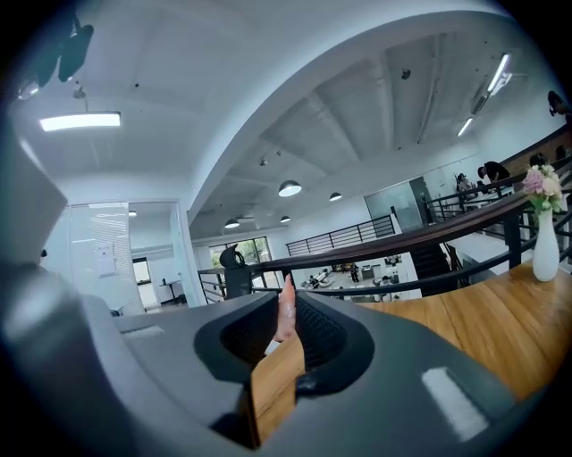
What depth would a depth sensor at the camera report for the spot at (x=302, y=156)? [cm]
approx. 392 cm
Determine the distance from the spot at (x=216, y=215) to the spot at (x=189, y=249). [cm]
approx. 352 cm
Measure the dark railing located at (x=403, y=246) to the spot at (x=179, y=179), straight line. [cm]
approx. 332 cm
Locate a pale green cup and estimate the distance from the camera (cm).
I can't see the pale green cup here.
